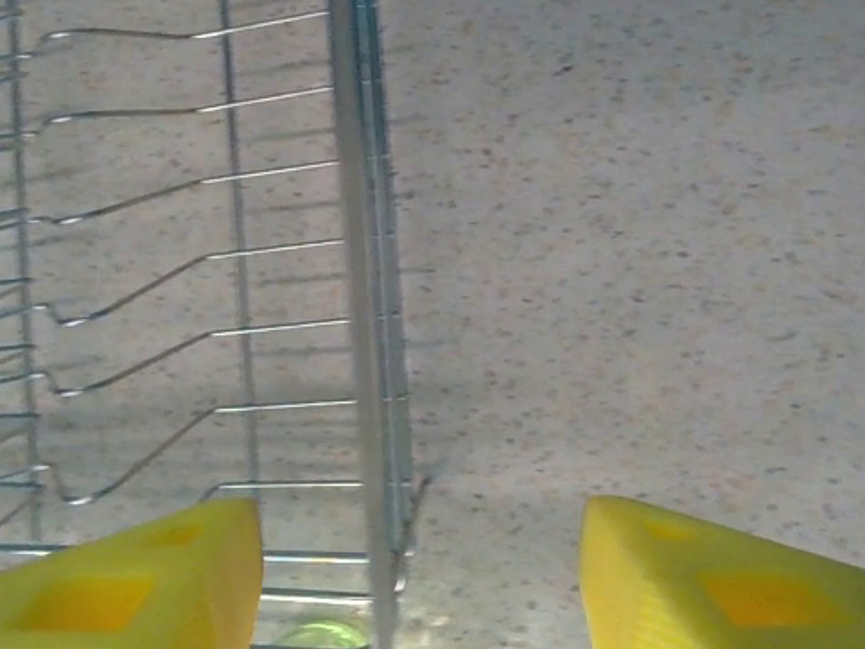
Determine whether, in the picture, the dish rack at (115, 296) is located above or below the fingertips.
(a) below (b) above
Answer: (b)
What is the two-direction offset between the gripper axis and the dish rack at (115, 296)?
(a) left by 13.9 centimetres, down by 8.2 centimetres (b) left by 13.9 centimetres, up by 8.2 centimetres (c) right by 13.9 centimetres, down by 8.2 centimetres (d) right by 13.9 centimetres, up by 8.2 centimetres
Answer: (a)
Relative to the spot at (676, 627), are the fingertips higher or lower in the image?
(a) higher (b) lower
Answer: (a)
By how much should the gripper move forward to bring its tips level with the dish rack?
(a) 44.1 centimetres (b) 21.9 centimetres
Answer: (b)
